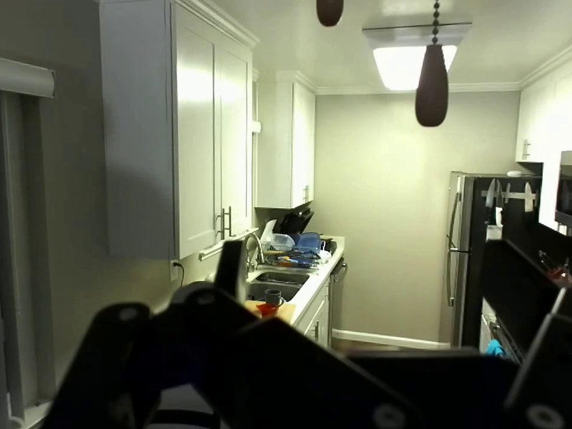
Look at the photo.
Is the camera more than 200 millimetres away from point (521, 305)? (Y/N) N
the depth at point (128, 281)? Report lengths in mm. 1983 millimetres, roughly.
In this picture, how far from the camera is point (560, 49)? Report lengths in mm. It's about 2604 millimetres away.
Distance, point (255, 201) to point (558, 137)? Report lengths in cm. That's roughly 221.7 centimetres.
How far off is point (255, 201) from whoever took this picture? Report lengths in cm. That's 370.1 centimetres.
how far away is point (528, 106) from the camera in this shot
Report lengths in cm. That's 352.1 centimetres.
